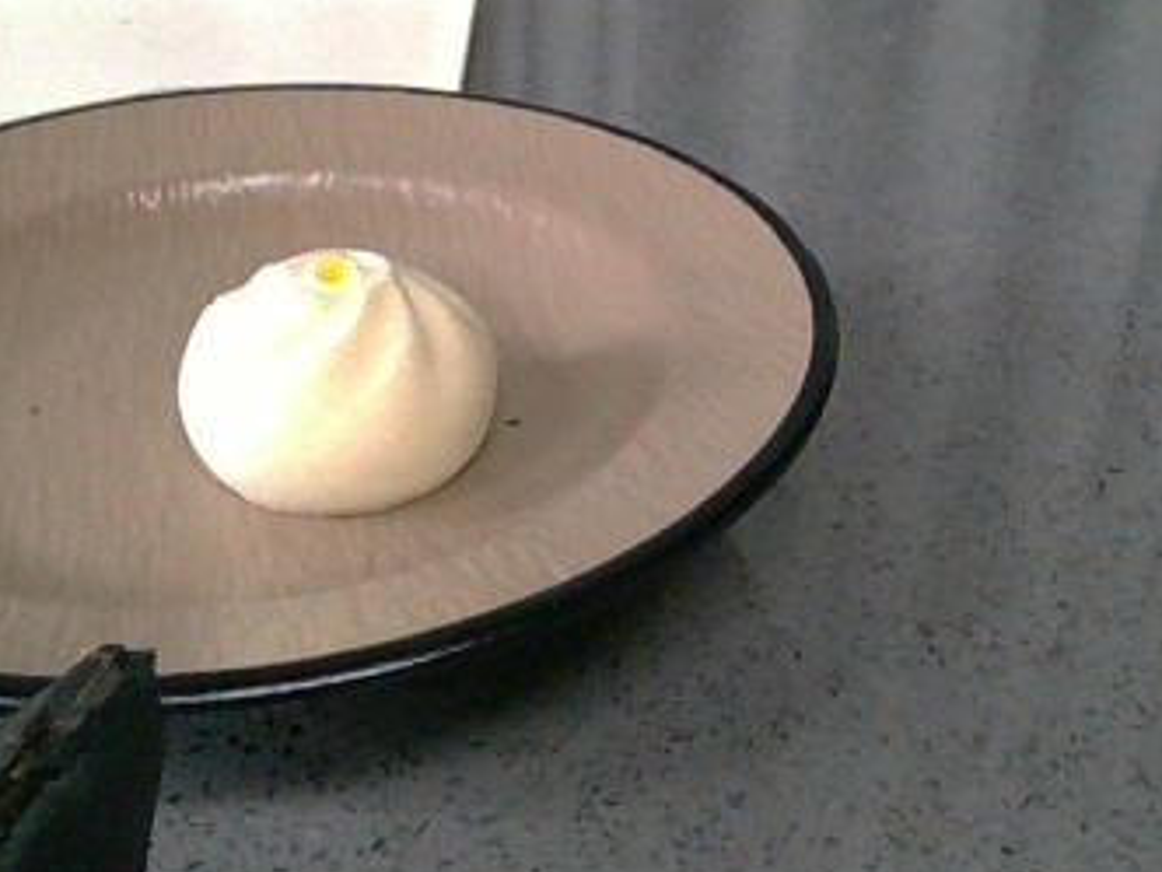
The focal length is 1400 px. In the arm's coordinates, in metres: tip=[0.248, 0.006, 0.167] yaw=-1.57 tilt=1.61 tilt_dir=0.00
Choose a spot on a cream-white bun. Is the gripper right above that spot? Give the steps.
Cream-white bun: at (334, 386)
Going straight down, the gripper lands: below the picture
Error right in the picture ≈ -0.052 m
Error up in the picture ≈ 0.132 m
Picture right, in the arm's axes = (cos(yaw), sin(yaw)) = (cos(-1.57), sin(-1.57)) = (0.001, -1.000)
Picture up, in the arm's axes = (-sin(yaw), cos(yaw)) = (1.000, 0.001)
Move = error right * picture right + error up * picture up = -0.052 * (0.001, -1.000) + 0.132 * (1.000, 0.001) = (0.132, 0.052) m
Target = tip + move = (0.248, 0.006) + (0.132, 0.052) = (0.380, 0.058) m
Distance to move = sqrt(0.132^2 + 0.052^2) = 0.142 m
Lined up (within 0.02 m)? 0.142 >= 0.02, so no
